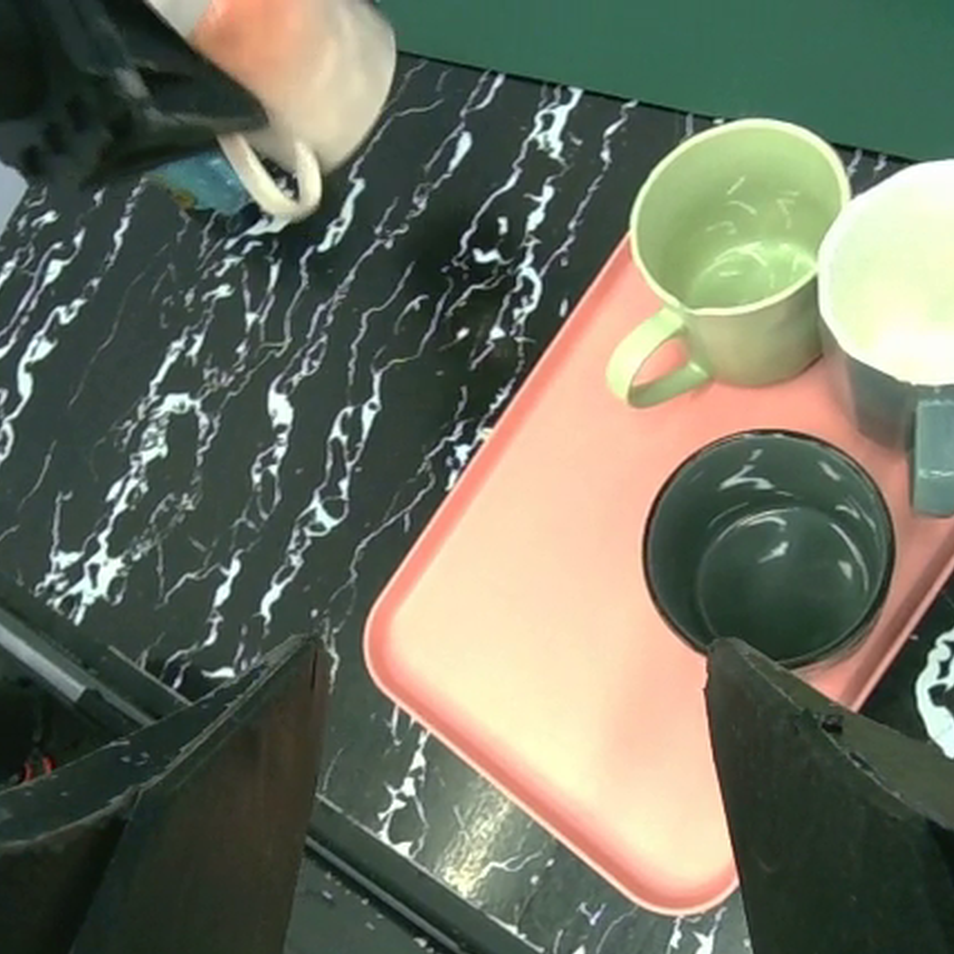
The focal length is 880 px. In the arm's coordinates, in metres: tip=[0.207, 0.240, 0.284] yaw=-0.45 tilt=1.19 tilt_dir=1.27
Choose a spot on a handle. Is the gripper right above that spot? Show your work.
Handle: pixel (935, 474)
Spot straight below the gripper: (743, 751)
Offset right in the image ≈ 0.085 m
Offset up in the image ≈ 0.081 m
Image right, in the arm's axes = (cos(yaw), sin(yaw)) = (cos(-0.45), sin(-0.45)) = (0.900, -0.435)
Image up, in the arm's axes = (-sin(yaw), cos(yaw)) = (0.435, 0.900)
Move = offset right × image right + offset up × image up = 0.085 × (0.900, -0.435) + 0.081 × (0.435, 0.900) = (0.112, 0.036) m
Goal = tip + move = (0.207, 0.240) + (0.112, 0.036) = (0.319, 0.276) m
Length of the move = √(0.112² + 0.036²) = 0.118 m
Lined up (within 0.02 m)? 0.118 ≥ 0.02, so no
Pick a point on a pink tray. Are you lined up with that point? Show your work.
Pink tray: pixel (519, 635)
Spot straight below the gripper: (743, 751)
Offset right in the image ≈ -0.103 m
Offset up in the image ≈ 0.059 m
Image right, in the arm's axes = (cos(yaw), sin(yaw)) = (cos(-0.45), sin(-0.45)) = (0.900, -0.435)
Image up, in the arm's axes = (-sin(yaw), cos(yaw)) = (0.435, 0.900)
Move = offset right × image right + offset up × image up = -0.103 × (0.900, -0.435) + 0.059 × (0.435, 0.900) = (-0.067, 0.098) m
Goal = tip + move = (0.207, 0.240) + (-0.067, 0.098) = (0.140, 0.338) m
Length of the move = √((-0.067)² + 0.098²) = 0.119 m
Lined up (within 0.02 m)? 0.119 ≥ 0.02, so no
